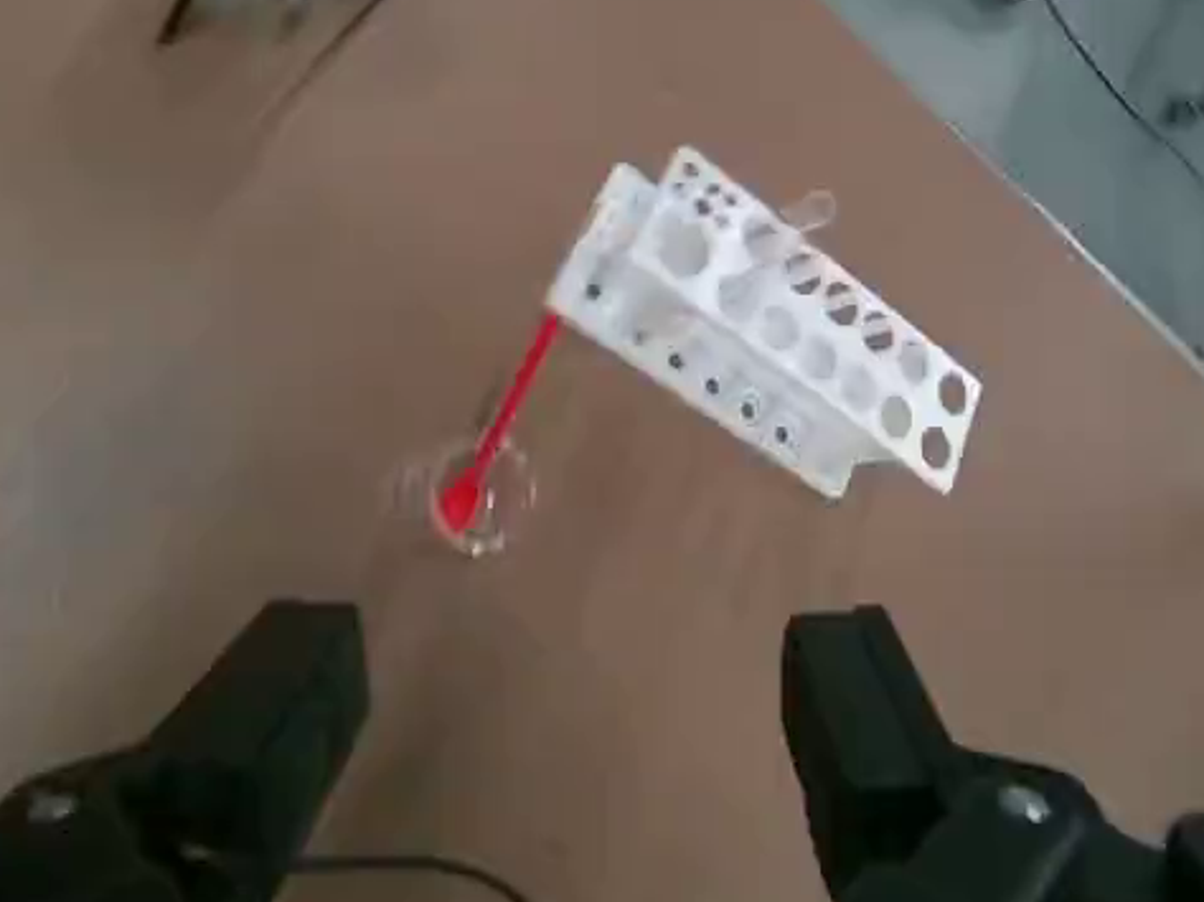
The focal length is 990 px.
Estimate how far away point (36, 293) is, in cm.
40.4
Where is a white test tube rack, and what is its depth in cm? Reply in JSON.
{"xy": [684, 278], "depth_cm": 45.6}
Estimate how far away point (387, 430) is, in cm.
46.7
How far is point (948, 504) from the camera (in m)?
0.646
